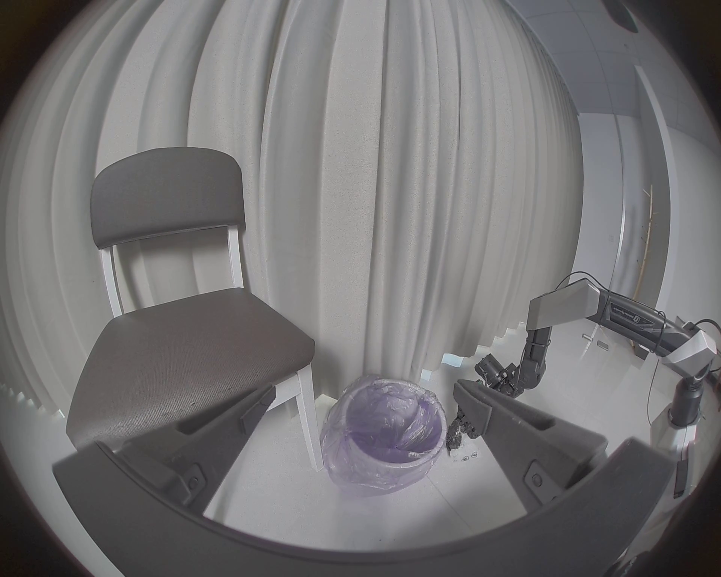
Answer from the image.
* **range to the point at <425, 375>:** 82 cm
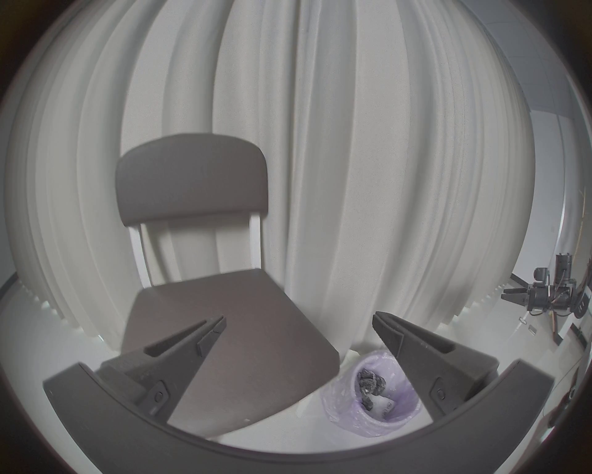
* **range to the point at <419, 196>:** 36 cm
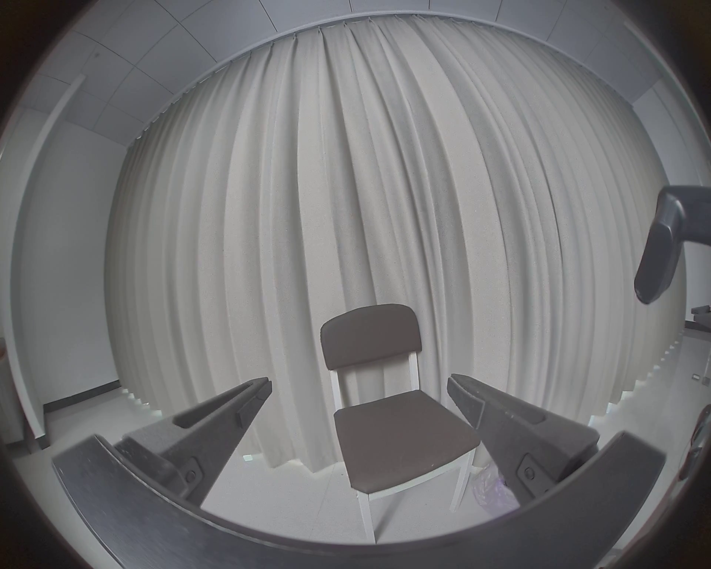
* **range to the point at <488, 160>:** 54 cm
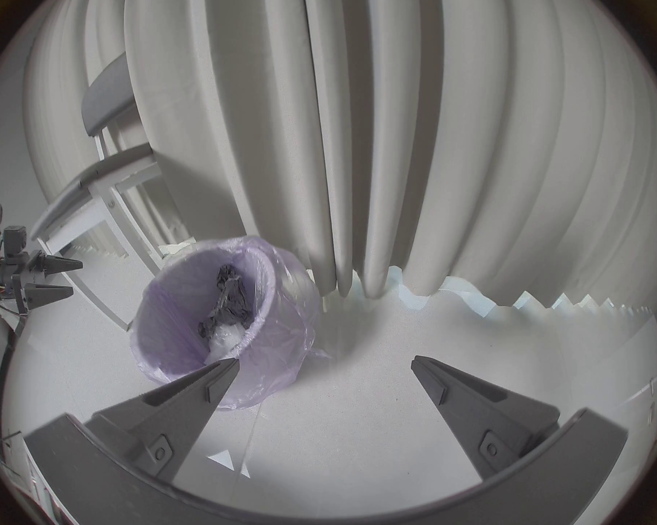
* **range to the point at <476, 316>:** 41 cm
